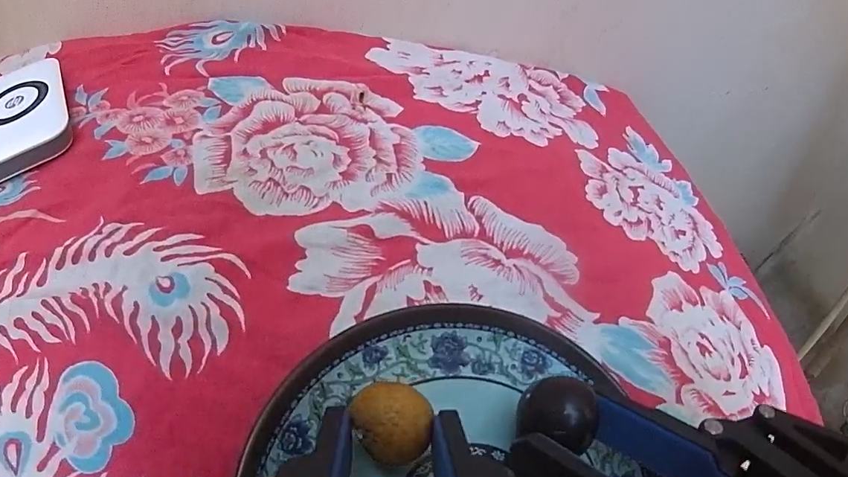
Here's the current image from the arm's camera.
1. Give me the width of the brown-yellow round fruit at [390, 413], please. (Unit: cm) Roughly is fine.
2 centimetres
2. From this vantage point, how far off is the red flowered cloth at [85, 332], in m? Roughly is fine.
0.13 metres
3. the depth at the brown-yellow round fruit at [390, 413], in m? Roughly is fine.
0.12 metres
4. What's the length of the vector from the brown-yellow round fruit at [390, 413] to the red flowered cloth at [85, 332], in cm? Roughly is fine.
11 centimetres
